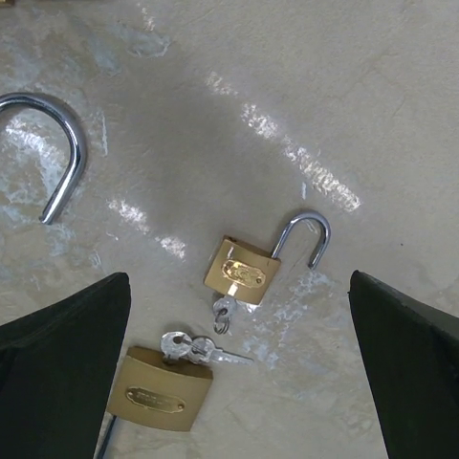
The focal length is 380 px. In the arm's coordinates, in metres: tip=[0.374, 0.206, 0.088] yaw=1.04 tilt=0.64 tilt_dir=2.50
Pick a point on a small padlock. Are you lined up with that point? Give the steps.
Small padlock: at (242, 272)
Going straight down, the gripper lands at: (230, 238)
Error right in the image ~ 0.007 m
Error up in the image ~ -0.019 m
Image right, in the arm's axes = (cos(yaw), sin(yaw)) = (cos(1.04), sin(1.04)) = (0.506, 0.862)
Image up, in the arm's axes = (-sin(yaw), cos(yaw)) = (-0.862, 0.506)
Move = error right * image right + error up * image up = 0.007 * (0.506, 0.862) + (-0.019) * (-0.862, 0.506) = (0.020, -0.004) m
Goal = tip + move = (0.374, 0.206) + (0.020, -0.004) = (0.394, 0.202) m
Length of the move = sqrt(0.020**2 + (-0.004)**2) = 0.02040 m
Lined up (within 0.02 m)? 0.02040 >= 0.02, so no
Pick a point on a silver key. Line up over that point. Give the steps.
Silver key: at (204, 351)
Going straight down, the gripper lands at: (230, 238)
Error right in the image ~ -0.017 m
Error up in the image ~ -0.077 m
Image right, in the arm's axes = (cos(yaw), sin(yaw)) = (cos(1.04), sin(1.04)) = (0.506, 0.862)
Image up, in the arm's axes = (-sin(yaw), cos(yaw)) = (-0.862, 0.506)
Move = error right * image right + error up * image up = -0.017 * (0.506, 0.862) + (-0.077) * (-0.862, 0.506) = (0.058, -0.054) m
Goal = tip + move = (0.374, 0.206) + (0.058, -0.054) = (0.432, 0.152) m
Length of the move = sqrt(0.058**2 + (-0.054)**2) = 0.079 m
Lined up to begin with (within 0.02 m)? 0.079 >= 0.02, so no
